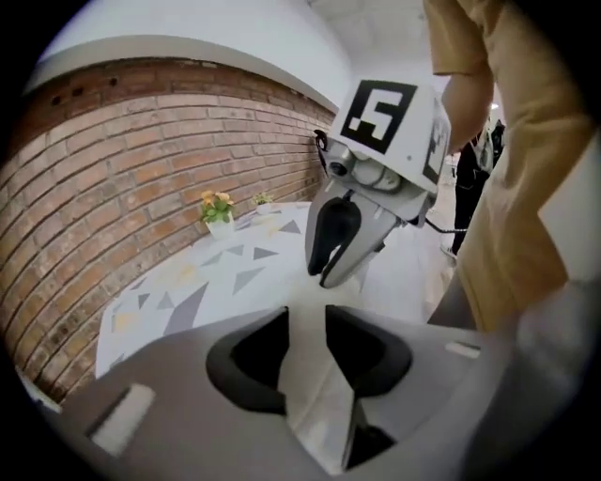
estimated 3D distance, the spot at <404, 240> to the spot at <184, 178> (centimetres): 63.3
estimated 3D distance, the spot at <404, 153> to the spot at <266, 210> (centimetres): 52.0
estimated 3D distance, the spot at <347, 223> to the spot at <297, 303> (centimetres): 12.5
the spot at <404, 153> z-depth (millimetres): 65
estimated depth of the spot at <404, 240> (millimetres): 247
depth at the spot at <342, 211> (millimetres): 160
